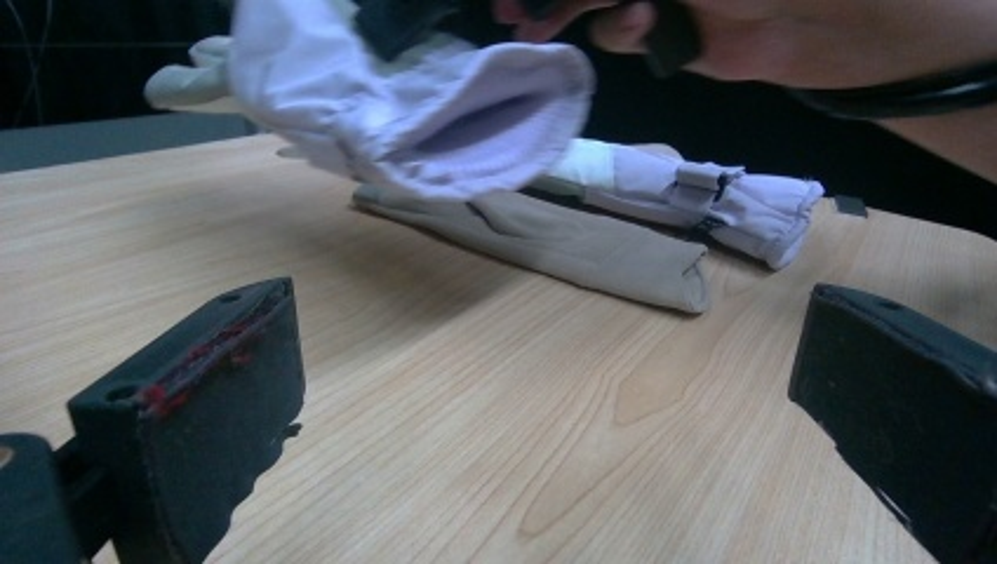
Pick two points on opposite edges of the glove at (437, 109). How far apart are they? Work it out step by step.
Physical size: about 16.0 cm
Edge pixels: (230, 70), (574, 135)
Size in pixels = sqrt((574 - 230)^2 + (135 - 70)^2) = 350 px
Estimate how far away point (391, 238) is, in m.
0.317
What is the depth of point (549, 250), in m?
0.306
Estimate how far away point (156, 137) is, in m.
0.870
